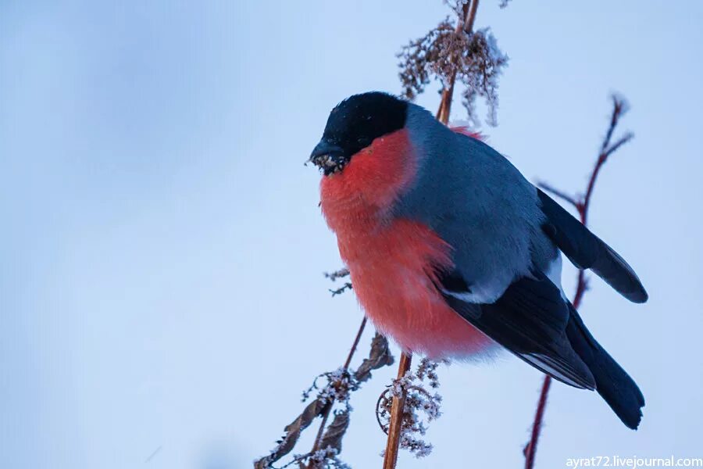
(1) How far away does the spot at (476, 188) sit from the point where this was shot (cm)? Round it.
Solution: 40 centimeters.
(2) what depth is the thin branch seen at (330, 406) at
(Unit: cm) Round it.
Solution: 35 centimeters.
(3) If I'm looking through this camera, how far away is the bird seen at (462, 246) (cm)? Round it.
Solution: 40 centimeters.
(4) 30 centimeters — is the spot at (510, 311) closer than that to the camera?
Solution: No.
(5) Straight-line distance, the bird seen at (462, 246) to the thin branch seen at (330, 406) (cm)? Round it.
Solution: 8 centimeters.
